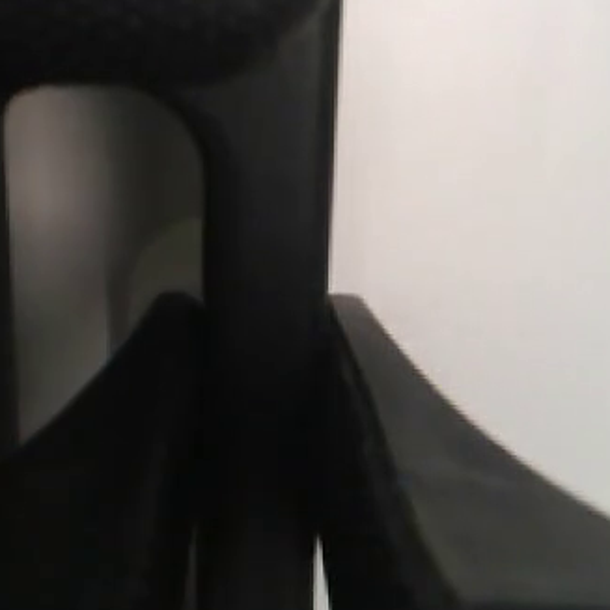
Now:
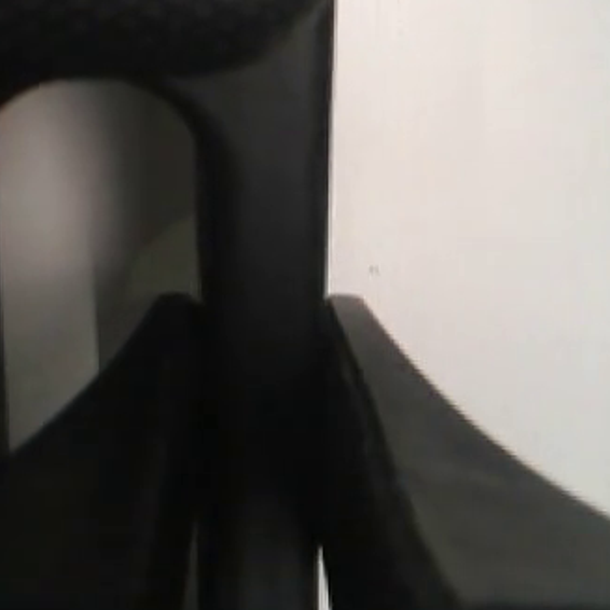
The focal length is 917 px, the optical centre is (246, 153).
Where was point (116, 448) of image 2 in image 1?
on the gripper
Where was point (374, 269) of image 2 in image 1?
out of view
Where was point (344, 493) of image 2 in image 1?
on the gripper
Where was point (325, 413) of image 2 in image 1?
on the gripper
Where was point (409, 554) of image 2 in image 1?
on the gripper
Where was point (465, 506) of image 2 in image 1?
on the gripper
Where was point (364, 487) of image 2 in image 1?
on the gripper
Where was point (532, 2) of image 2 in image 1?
out of view
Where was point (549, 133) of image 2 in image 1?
out of view
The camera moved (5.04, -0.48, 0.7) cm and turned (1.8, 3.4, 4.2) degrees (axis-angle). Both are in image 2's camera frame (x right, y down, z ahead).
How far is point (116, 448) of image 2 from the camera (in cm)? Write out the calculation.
Same point in image 1: it moves with the camera, so can't triangulate
Depth by eye ≈ 7.8 cm
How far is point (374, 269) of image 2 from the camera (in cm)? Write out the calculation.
Same point in image 1: out of view, so can't triangulate
Depth by eye ≈ 15.1 cm
